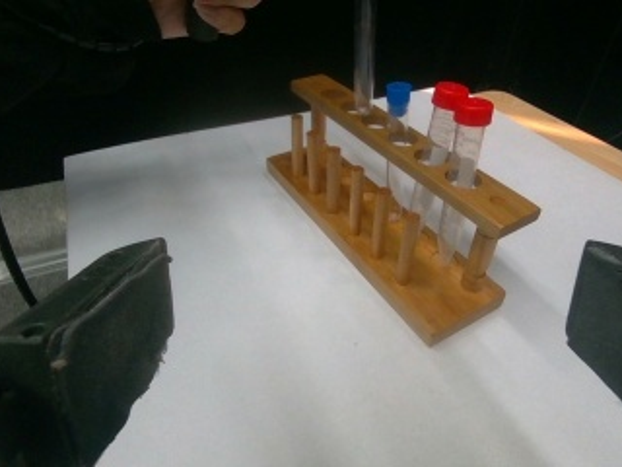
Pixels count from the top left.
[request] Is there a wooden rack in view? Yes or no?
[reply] yes
